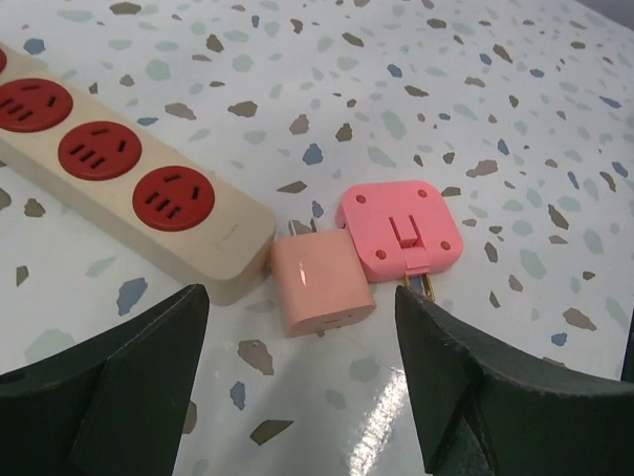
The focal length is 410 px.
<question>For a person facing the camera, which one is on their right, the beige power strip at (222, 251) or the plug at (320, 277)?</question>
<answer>the beige power strip</answer>
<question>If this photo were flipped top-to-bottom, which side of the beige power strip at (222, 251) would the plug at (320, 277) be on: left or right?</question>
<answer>right</answer>
